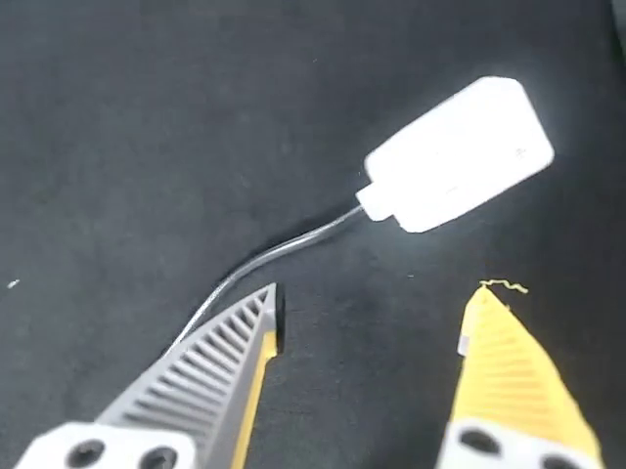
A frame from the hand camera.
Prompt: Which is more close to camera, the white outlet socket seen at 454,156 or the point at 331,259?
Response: The white outlet socket seen at 454,156.

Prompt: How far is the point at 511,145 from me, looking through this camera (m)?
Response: 0.128 m.

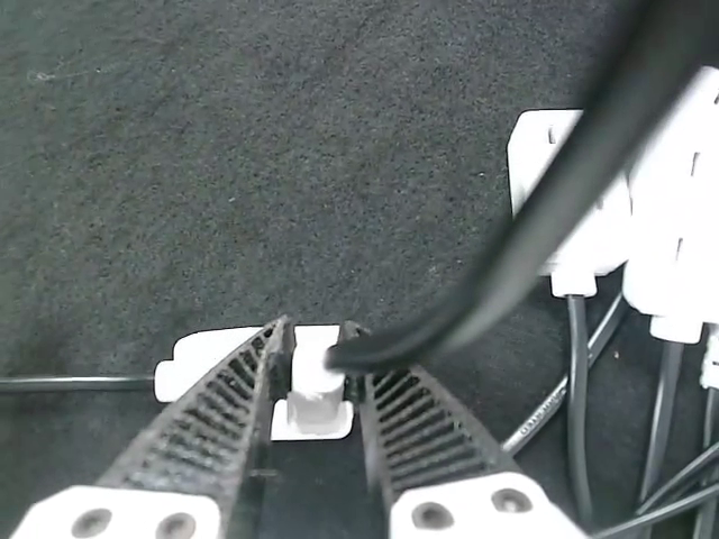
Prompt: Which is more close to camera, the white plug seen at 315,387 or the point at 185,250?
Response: The white plug seen at 315,387.

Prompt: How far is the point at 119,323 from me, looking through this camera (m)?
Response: 0.158 m.

